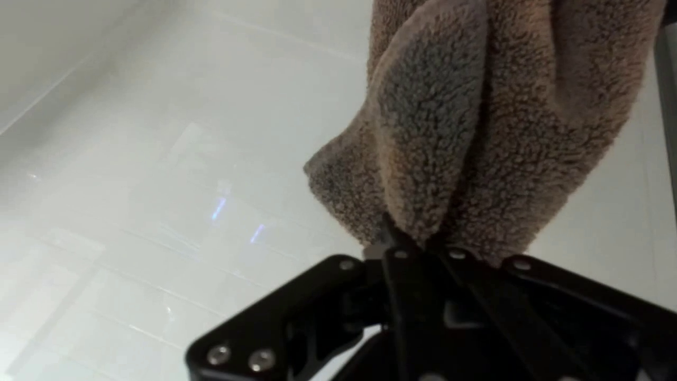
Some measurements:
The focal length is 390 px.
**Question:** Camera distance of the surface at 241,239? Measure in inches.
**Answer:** I'd say 47 inches.

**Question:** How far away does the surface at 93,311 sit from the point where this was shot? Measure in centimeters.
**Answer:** I'd estimate 107 centimeters.

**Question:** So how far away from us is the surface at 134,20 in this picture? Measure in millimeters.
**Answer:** It's about 1585 millimeters away.

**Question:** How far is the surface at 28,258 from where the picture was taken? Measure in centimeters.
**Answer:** 112 centimeters, roughly.

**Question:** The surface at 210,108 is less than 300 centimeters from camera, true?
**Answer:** Yes.

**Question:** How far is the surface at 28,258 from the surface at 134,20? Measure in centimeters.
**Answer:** approx 101 centimeters

